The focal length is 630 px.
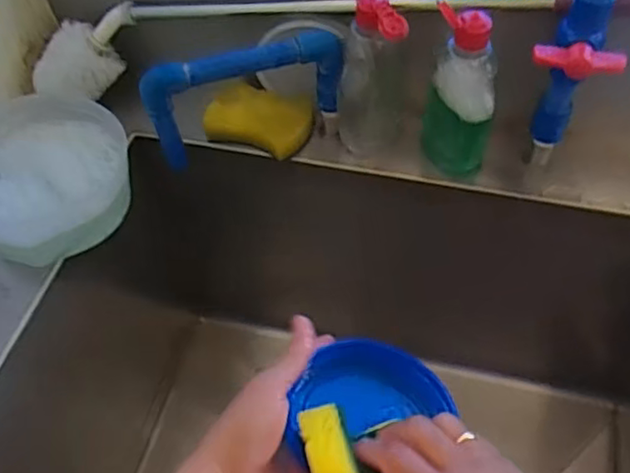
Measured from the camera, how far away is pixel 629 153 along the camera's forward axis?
24.58 inches

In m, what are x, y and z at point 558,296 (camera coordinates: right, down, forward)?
(0.353, 0.087, 0.908)

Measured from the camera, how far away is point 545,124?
1.844 feet

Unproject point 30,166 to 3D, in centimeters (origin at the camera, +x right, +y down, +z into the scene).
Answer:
(-26.3, -6.4, 58.0)

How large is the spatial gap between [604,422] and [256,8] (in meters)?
0.690

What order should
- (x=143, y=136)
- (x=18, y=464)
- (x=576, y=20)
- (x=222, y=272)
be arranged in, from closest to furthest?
(x=576, y=20) < (x=18, y=464) < (x=143, y=136) < (x=222, y=272)

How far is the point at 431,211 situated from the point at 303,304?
0.249m

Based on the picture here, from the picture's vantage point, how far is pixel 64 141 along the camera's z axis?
1.962 ft

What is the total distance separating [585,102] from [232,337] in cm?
62.2

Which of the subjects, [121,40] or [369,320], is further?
[369,320]

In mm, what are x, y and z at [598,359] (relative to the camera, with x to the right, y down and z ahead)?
(408, 177, 903)

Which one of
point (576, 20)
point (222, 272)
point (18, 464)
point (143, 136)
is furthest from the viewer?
point (222, 272)

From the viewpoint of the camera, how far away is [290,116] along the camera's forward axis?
62.9cm

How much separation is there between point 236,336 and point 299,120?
0.478 meters

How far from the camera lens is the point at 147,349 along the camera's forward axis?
891 millimetres

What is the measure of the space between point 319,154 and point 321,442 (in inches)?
13.06

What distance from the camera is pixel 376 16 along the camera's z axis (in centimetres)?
50.7

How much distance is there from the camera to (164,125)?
569 millimetres

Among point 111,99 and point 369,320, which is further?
point 369,320

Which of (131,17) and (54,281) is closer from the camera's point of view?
(54,281)

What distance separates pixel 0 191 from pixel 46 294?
0.323 feet

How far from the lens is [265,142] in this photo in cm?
61.8

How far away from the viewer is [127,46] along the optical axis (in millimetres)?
669
